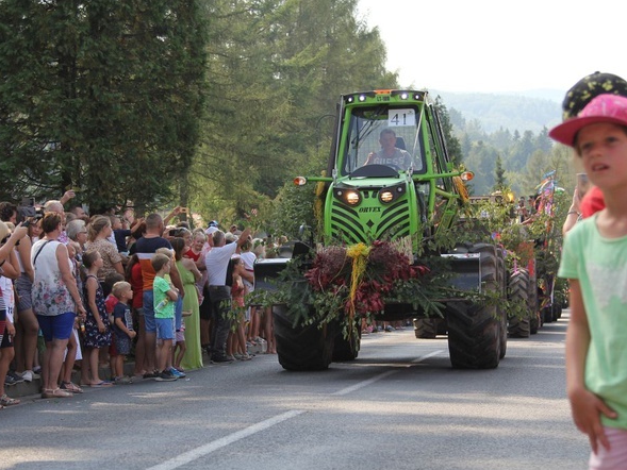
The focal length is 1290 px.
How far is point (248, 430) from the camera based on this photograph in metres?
10.0

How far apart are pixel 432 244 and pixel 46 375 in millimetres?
4698

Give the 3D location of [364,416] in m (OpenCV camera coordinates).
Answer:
(0.43, 1.54, 10.94)

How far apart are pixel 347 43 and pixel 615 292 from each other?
5998cm

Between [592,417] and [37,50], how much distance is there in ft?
83.2

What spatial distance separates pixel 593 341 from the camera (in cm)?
386

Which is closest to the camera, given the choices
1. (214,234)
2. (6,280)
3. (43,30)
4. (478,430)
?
(478,430)

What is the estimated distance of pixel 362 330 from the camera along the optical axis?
52.2ft

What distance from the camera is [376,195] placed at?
1535 cm

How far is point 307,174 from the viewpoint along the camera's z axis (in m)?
16.3

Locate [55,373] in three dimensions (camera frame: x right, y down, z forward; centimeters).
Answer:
(-274, 148, 1372)

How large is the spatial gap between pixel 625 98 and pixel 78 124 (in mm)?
24604

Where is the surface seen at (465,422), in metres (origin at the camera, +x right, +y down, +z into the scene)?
(1.23, 1.52, 10.47)

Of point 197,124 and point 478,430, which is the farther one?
point 197,124

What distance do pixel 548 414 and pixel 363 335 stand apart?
16.9 m

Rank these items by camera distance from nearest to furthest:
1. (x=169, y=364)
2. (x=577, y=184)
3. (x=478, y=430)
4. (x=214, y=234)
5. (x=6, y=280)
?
(x=577, y=184)
(x=478, y=430)
(x=6, y=280)
(x=169, y=364)
(x=214, y=234)

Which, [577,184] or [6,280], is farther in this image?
[6,280]

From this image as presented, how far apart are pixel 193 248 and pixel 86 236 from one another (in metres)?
3.43

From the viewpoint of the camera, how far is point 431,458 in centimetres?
857

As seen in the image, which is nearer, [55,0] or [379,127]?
[379,127]

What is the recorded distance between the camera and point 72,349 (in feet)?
46.7

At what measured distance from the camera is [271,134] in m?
48.4

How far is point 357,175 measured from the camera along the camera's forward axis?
52.2ft
